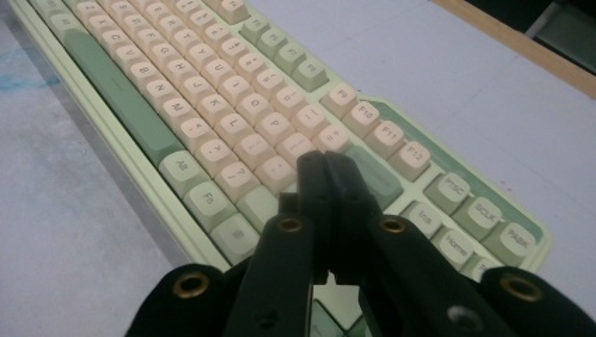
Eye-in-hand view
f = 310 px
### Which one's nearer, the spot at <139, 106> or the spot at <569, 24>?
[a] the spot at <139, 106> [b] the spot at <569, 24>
[a] the spot at <139, 106>

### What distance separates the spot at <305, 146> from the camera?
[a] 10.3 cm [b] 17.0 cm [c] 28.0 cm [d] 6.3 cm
[b] 17.0 cm

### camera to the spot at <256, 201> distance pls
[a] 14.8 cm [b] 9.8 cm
[a] 14.8 cm

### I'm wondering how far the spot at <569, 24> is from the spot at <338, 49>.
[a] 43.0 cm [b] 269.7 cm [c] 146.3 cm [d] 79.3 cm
[c] 146.3 cm

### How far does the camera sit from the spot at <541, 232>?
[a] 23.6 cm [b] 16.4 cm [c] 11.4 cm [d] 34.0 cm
[b] 16.4 cm

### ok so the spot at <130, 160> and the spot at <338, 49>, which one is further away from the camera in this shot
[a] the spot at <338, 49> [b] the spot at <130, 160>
[a] the spot at <338, 49>

